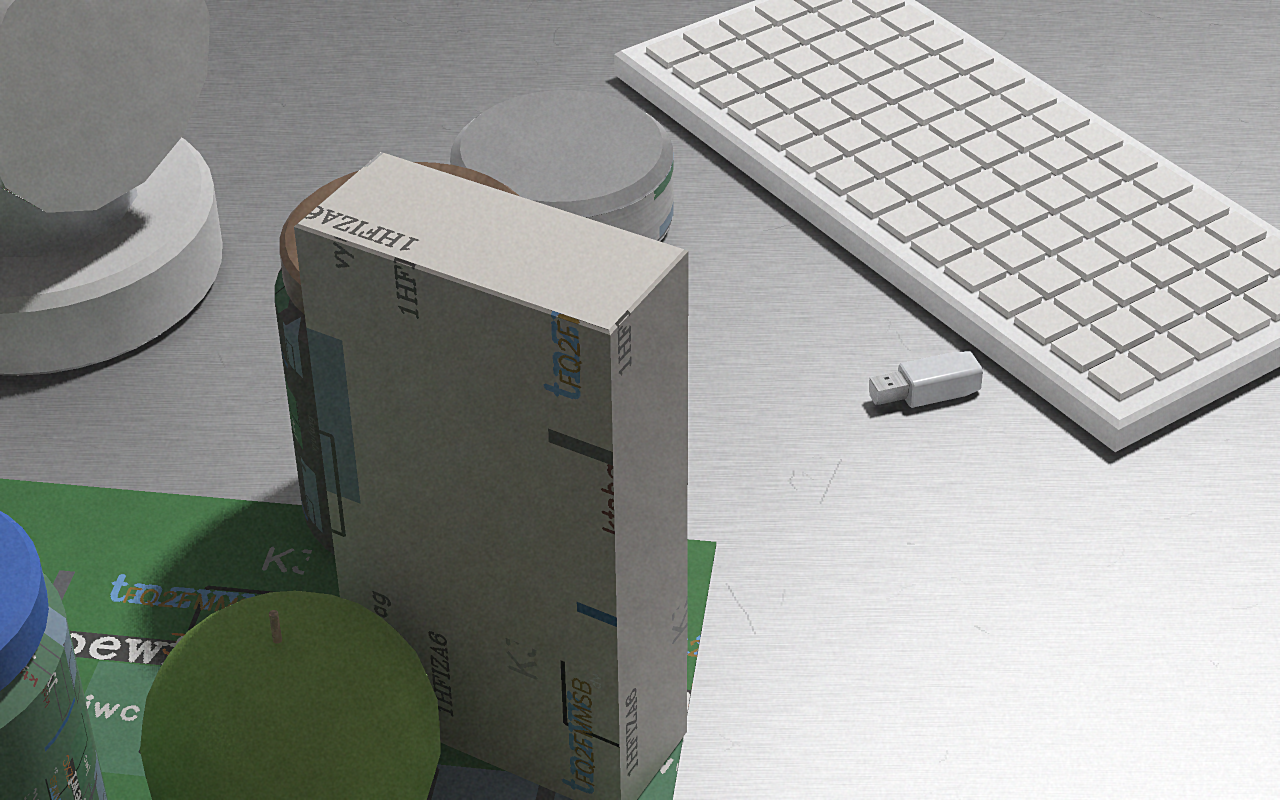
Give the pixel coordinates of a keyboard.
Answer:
(985,201)

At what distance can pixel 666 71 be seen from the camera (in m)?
0.990

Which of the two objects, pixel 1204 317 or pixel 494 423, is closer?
pixel 494 423

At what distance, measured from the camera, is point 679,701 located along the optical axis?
707mm

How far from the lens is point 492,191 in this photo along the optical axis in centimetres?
62.8

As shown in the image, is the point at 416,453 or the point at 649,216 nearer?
the point at 416,453

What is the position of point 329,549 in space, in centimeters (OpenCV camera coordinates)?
(-10.0, 4.8, 77.6)

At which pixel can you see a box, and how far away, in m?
[509, 463], 0.629 m

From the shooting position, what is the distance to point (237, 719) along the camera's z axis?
2.075ft

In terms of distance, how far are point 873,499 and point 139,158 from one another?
28.4 centimetres

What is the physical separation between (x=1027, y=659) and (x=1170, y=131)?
0.313 meters

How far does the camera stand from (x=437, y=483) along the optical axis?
0.649m

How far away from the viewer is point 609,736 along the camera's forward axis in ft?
2.213

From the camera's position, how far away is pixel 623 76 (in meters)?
1.005

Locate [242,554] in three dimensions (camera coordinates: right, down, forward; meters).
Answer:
(-0.130, 0.051, 0.785)

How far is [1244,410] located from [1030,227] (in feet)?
0.363

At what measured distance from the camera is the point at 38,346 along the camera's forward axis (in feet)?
2.785

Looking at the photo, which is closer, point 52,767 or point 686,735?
point 52,767

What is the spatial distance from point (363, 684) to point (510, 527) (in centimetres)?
5.8
